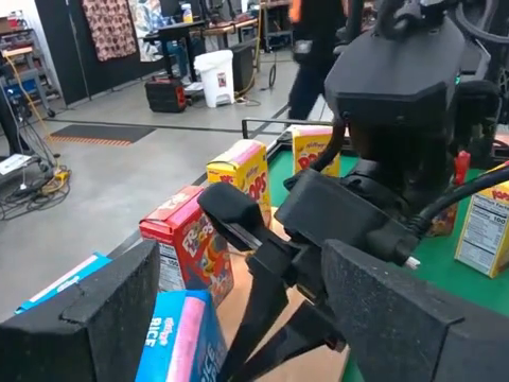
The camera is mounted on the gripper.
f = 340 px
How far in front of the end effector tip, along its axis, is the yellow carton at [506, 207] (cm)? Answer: 23.5 centimetres.
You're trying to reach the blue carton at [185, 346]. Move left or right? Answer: Left.
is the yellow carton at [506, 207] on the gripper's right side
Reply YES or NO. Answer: YES.
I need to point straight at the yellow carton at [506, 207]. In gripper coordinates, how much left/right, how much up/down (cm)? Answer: 29.9 centimetres to the right, 7.9 centimetres down.
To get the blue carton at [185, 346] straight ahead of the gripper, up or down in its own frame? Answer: Down.
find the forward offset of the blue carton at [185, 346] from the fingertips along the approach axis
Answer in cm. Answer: 5.0 centimetres.
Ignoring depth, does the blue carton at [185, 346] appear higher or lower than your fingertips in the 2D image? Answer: Lower.
